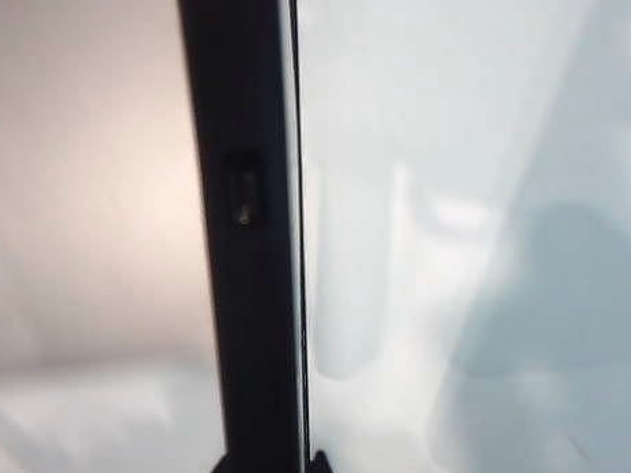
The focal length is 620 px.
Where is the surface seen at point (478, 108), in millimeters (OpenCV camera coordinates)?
(52, -41, 197)

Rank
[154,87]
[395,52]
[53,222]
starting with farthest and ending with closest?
[53,222], [154,87], [395,52]

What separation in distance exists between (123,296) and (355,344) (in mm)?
94

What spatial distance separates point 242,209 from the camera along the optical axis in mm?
68

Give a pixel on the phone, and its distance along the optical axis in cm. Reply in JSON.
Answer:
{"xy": [249, 120], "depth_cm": 6.4}

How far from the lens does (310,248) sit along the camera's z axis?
0.749ft

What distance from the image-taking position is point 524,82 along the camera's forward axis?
190 mm

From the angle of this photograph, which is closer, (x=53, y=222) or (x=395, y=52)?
(x=395, y=52)

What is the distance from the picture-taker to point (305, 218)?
0.229 metres

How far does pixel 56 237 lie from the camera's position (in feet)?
0.848

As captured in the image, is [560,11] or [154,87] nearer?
[560,11]

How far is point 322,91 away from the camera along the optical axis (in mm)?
221

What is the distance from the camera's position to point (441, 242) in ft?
0.676

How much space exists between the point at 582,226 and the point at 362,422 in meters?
0.104

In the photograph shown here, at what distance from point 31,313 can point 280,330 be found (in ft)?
0.750

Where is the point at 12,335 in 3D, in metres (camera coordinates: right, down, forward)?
(-0.131, 0.043, 0.275)

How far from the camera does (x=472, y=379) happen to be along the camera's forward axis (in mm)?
206

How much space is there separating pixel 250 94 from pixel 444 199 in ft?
0.490
